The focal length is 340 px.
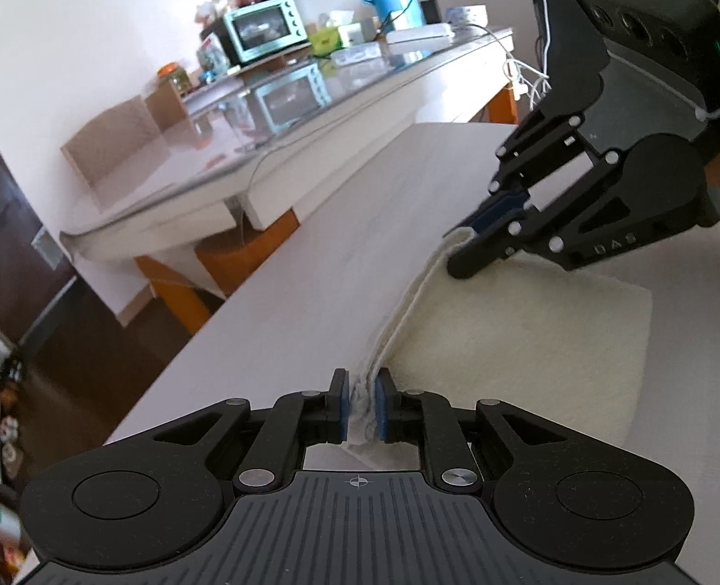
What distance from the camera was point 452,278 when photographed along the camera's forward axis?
20.2cm

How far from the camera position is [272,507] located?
5.0cm

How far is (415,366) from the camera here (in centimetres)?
17.7

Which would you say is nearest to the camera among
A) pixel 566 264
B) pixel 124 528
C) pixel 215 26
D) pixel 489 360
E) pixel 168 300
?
pixel 124 528

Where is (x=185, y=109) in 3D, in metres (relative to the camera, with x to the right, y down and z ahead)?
(-0.697, -0.734, 1.108)

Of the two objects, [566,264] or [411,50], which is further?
[411,50]

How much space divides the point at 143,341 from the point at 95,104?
3.815 ft

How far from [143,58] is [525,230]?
184.9 centimetres

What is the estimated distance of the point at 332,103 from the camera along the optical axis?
0.30 m

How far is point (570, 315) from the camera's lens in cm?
16.7

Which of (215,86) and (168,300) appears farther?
(215,86)

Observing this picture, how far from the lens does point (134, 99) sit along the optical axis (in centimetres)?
108.1

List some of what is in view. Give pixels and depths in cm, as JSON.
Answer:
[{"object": "pale table", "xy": [310, 249], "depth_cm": 29.3}]

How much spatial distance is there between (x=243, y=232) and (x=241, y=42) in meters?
1.54

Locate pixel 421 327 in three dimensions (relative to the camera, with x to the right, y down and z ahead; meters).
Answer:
(0.034, 0.019, 0.189)

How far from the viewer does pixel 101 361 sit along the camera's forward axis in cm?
139.6

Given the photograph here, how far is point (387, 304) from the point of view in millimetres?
223

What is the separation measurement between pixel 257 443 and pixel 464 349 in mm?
131
